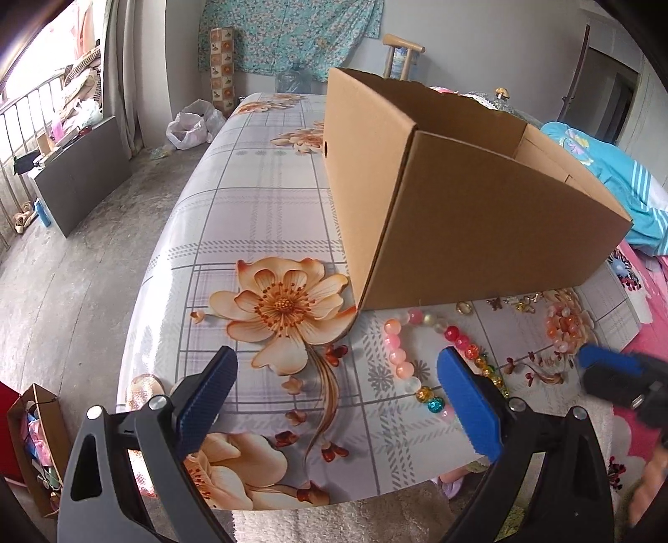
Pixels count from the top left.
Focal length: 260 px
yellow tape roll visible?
nope
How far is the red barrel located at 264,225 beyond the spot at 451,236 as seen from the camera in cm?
no red barrel in this image
